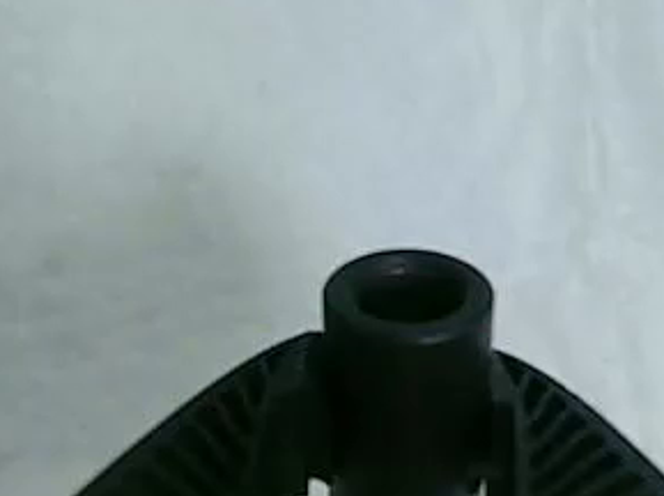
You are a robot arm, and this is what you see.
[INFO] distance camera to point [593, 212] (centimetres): 17.5
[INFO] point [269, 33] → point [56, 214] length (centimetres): 4.9
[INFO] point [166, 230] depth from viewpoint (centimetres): 18.3
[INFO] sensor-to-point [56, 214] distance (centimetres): 18.5
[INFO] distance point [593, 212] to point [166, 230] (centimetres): 7.4
